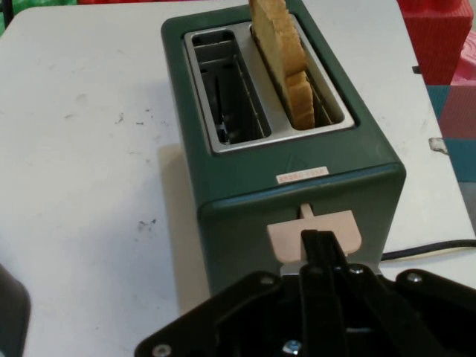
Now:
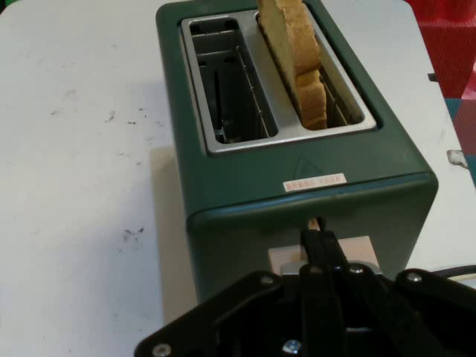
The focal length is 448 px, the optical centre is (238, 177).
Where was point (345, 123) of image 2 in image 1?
[329, 121]
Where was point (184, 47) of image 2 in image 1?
[187, 58]
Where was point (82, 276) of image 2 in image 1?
[103, 263]
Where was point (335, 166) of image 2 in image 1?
[319, 160]
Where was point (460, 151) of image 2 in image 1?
[440, 138]
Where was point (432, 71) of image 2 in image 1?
[416, 64]
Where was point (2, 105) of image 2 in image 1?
[18, 111]
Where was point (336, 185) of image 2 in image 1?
[320, 176]
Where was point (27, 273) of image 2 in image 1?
[55, 262]
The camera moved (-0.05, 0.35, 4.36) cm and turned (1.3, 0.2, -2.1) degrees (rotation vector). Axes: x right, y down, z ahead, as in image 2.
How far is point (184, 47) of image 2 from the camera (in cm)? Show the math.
Same point in image 1: (187, 58)
Lens distortion: small
Without the rotation = (187, 58) rotated by (-1.3, -0.2, 2.1) degrees = (190, 67)
Shift in y = 67 - 47 = 20 px
Pixels from centre = 67 - 177 = -110 px
Depth = (focal length * move down - pixels from centre * move ahead) / shift = (448 * 0.35 - (-110) * 4.36) / 20 = (156.8 - (-479.6)) / 20 = 636.4 / 20 = 31.8 cm
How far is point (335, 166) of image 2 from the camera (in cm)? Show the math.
Same point in image 1: (319, 160)
Lens distortion: small
Without the rotation = (319, 160) rotated by (-1.3, -0.2, 2.1) degrees = (318, 173)
Shift in x = 318 - 335 = -17 px
Pixels from centre = 318 - 238 = 80 px
Depth = (focal length * move right - pixels from centre * move ahead) / shift = (448 * (-0.05) - 80 * 4.36) / (-17) = (-22.4 - 348.8) / (-17) = -371.2 / (-17) = 21.8 cm
